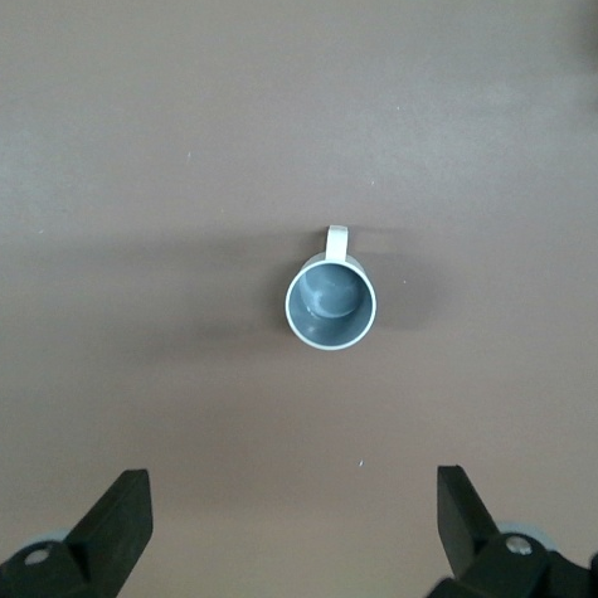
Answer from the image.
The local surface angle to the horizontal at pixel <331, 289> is 1 deg.
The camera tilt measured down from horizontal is 76 deg.
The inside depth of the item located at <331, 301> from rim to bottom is 79 mm.
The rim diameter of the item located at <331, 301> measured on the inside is 82 mm.
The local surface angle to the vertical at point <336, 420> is 90 deg.
